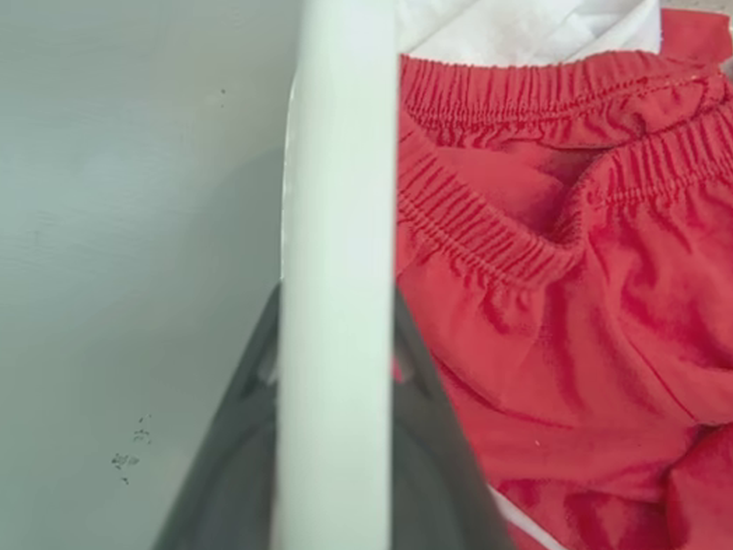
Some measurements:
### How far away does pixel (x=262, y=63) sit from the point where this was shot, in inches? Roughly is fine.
roughly 9 inches

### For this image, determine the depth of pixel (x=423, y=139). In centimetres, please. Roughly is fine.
roughly 17 centimetres

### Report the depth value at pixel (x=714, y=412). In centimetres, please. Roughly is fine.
roughly 21 centimetres

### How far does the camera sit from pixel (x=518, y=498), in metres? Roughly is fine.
roughly 0.22 metres

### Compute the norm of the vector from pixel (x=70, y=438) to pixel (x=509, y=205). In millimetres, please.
roughly 152 millimetres

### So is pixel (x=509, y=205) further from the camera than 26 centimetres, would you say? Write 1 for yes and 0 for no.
0

